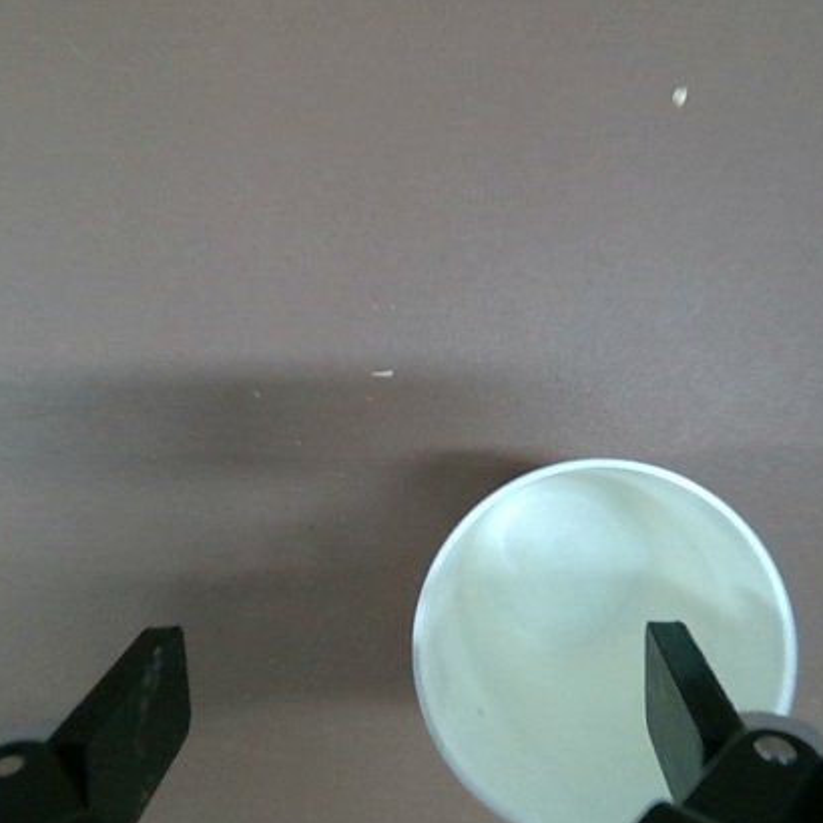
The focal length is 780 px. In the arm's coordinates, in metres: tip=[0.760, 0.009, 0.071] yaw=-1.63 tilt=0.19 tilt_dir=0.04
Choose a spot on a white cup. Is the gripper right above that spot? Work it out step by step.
White cup: at (544, 589)
Spot straight below the gripper: (421, 615)
Error right in the picture ≈ 0.032 m
Error up in the picture ≈ -0.004 m
Picture right, in the arm's axes = (cos(yaw), sin(yaw)) = (cos(-1.63), sin(-1.63)) = (-0.059, -0.998)
Picture up, in the arm's axes = (-sin(yaw), cos(yaw)) = (0.998, -0.059)
Move = error right · picture right + error up · picture up = 0.032 · (-0.059, -0.998) + (-0.004) · (0.998, -0.059) = (-0.006, -0.032) m
Target = tip + move = (0.760, 0.009) + (-0.006, -0.032) = (0.754, -0.023) m
Distance to move = √((-0.006)² + (-0.032)²) = 0.033 m
Lined up (within 0.02 m)? 0.033 ≥ 0.02, so no
